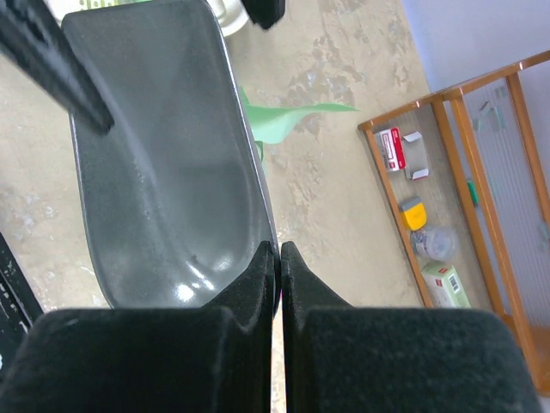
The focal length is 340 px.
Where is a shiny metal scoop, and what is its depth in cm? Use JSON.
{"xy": [178, 218], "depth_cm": 15.6}
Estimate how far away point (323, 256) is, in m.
0.543
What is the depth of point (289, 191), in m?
0.521
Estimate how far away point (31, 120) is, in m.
0.395
